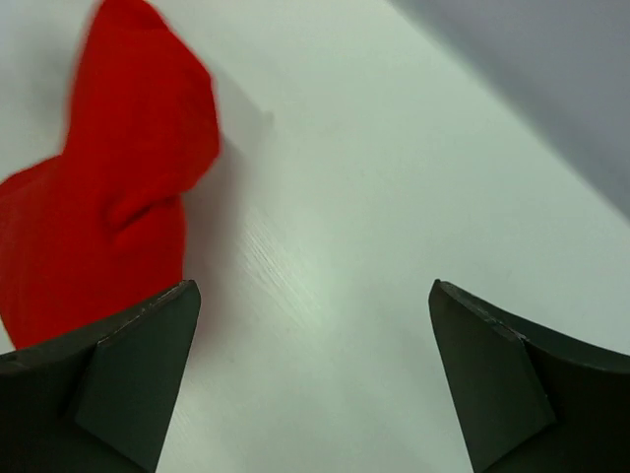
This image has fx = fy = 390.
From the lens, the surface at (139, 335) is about 10 cm away.
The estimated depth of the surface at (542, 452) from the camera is 7 cm.
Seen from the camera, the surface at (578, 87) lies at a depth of 46 cm.
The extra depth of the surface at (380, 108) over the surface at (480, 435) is 41 cm.
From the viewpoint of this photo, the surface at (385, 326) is 43 cm away.
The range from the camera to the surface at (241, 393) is 41 cm.
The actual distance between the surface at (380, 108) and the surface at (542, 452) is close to 49 cm.
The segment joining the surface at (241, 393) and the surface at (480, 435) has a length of 35 cm.
